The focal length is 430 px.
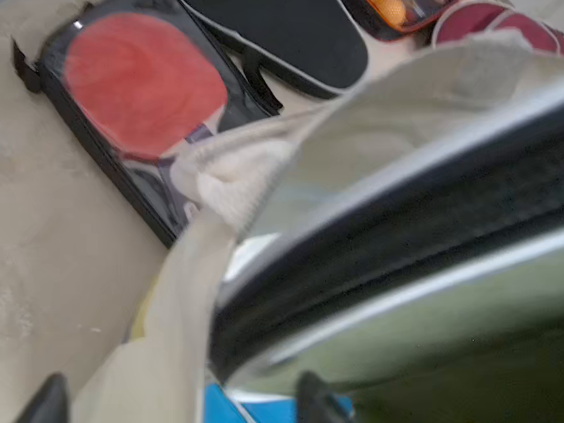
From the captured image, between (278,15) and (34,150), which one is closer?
(34,150)

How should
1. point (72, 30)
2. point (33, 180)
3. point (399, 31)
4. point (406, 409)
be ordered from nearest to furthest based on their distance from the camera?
point (406, 409) < point (33, 180) < point (72, 30) < point (399, 31)

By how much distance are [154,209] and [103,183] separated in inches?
2.28

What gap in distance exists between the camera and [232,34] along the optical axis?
0.45 metres

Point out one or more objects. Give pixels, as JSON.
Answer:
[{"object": "clear case", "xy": [142, 84]}]

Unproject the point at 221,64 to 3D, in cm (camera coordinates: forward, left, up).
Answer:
(44.4, 6.5, 14.7)

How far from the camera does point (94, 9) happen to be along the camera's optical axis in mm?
398

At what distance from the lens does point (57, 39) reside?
1.231 feet

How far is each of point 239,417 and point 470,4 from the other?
54.5cm

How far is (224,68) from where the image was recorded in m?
0.45

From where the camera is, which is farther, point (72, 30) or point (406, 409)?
point (72, 30)

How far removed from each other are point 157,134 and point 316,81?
0.608 feet

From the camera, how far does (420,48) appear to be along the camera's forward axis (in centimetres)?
58.0

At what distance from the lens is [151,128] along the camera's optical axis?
15.31 inches

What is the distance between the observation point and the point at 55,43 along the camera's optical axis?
373mm

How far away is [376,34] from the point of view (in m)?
0.55

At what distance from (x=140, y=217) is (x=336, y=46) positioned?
0.28 m

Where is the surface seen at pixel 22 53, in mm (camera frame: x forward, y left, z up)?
(367, 252, 143)
